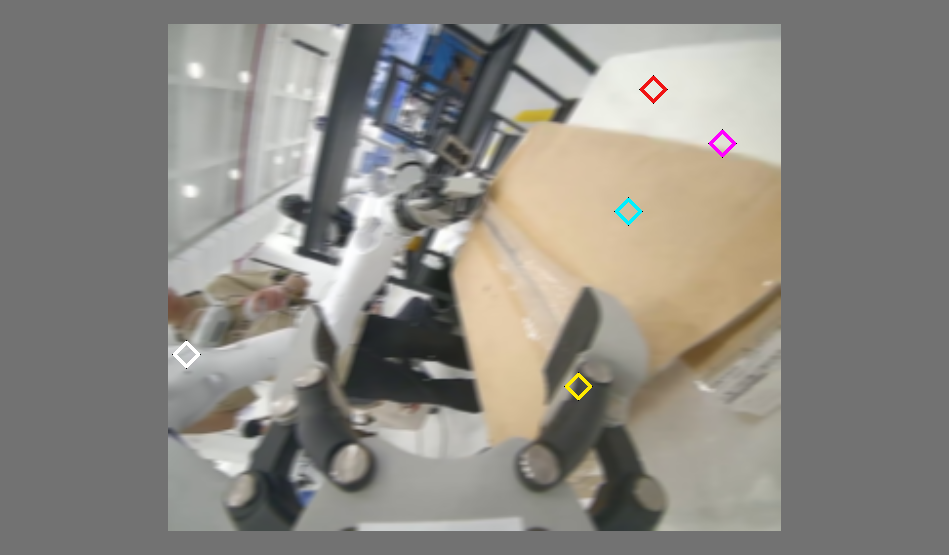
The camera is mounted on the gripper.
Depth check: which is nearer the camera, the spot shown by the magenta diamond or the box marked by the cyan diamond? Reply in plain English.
The box marked by the cyan diamond, by the look of it.
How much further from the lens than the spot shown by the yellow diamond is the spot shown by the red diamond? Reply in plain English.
Looks like 29.1 cm.
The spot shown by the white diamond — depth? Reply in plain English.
Roughly 39.8 cm.
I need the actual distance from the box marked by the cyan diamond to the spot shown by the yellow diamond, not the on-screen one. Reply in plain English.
Looks like 13.1 cm.
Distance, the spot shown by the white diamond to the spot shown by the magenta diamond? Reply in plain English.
I get 84.5 cm.
